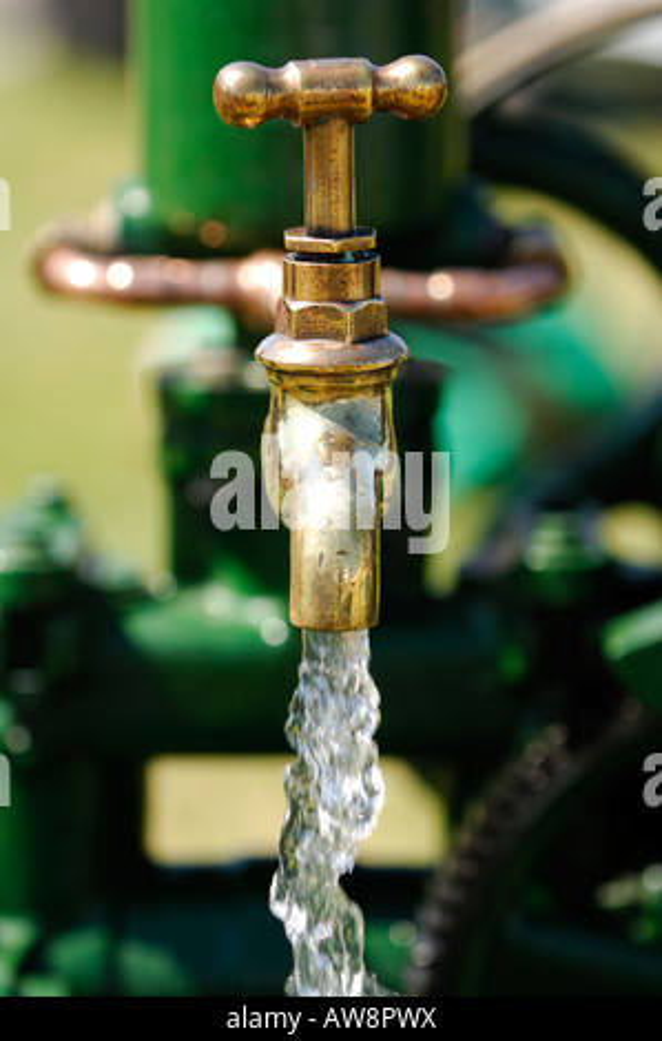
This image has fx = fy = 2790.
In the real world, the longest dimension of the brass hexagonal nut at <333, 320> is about 1 inch.
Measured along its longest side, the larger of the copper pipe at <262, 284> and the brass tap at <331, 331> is the copper pipe.
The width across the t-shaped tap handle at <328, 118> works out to 2 inches.
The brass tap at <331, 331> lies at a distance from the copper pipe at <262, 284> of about 8 inches.
